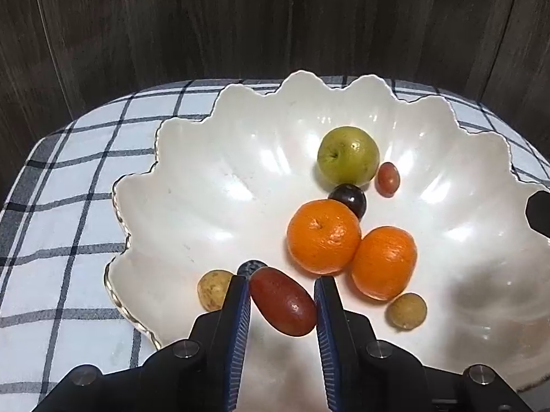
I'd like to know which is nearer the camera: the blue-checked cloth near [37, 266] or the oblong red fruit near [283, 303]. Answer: The oblong red fruit
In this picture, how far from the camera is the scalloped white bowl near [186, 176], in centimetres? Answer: 23.1 cm
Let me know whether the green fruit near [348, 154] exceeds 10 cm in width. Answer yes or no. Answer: No
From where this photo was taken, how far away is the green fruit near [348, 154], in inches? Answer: 9.5 in
